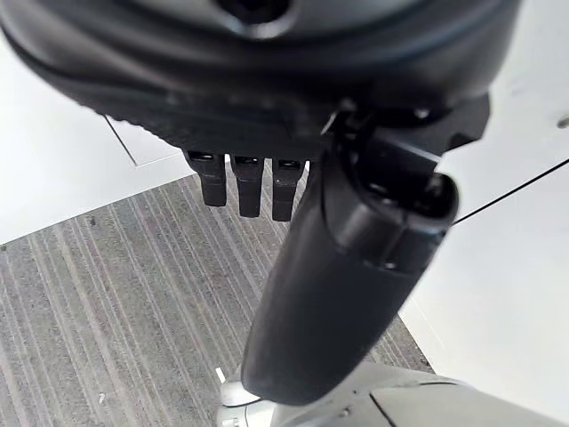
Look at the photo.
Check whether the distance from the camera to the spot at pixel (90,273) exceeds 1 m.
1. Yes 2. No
2. No
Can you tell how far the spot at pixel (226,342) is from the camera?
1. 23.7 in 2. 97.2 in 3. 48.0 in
1. 23.7 in
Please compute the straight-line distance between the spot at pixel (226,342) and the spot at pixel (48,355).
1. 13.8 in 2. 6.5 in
1. 13.8 in
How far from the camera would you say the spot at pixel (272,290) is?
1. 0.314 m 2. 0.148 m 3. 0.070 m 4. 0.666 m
3. 0.070 m
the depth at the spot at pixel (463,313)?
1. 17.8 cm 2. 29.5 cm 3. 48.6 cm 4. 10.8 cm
3. 48.6 cm
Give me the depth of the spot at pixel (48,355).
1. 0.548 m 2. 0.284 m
1. 0.548 m
